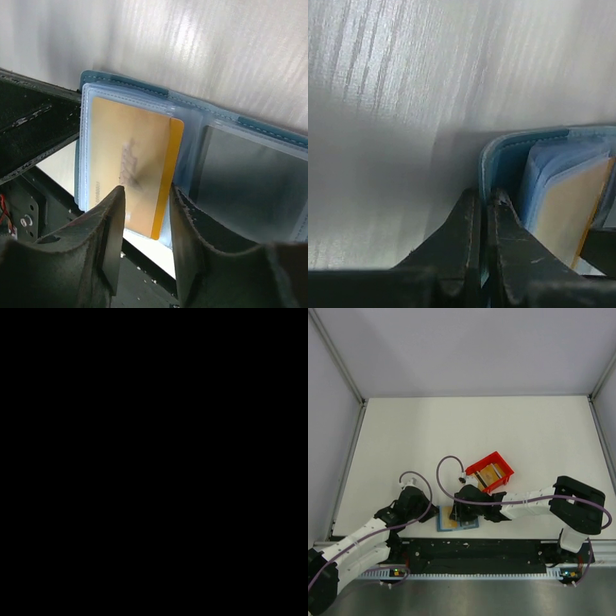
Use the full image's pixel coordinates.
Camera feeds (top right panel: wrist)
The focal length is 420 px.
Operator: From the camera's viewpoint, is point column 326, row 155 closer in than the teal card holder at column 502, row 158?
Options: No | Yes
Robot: Yes
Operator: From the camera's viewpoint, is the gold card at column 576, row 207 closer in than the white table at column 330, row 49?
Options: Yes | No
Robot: No
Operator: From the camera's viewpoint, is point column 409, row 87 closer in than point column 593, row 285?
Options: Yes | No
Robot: No
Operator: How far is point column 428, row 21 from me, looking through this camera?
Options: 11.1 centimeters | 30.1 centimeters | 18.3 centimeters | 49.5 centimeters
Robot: 11.1 centimeters
